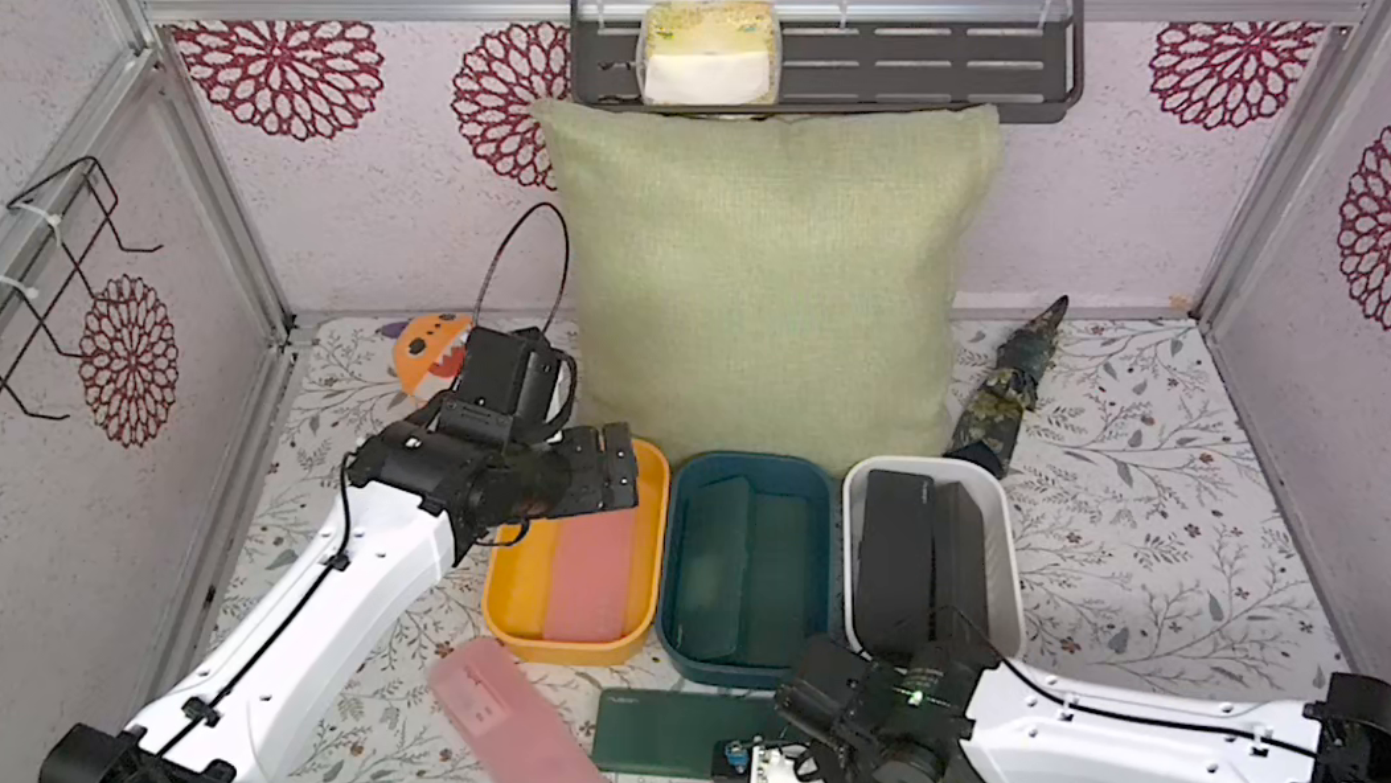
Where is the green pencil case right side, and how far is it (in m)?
(714, 512), 1.024 m
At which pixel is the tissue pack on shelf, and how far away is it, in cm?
(694, 52), 92.1 cm
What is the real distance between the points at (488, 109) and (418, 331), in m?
0.256
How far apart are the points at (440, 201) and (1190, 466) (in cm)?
90.4
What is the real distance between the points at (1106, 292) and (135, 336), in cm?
112.6
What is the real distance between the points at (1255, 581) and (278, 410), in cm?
109.7
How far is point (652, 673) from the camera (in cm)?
94.0
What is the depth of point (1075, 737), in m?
0.531
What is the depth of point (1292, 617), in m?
0.976
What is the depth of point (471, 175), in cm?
112.5
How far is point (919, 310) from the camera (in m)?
0.924
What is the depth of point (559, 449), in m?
0.745
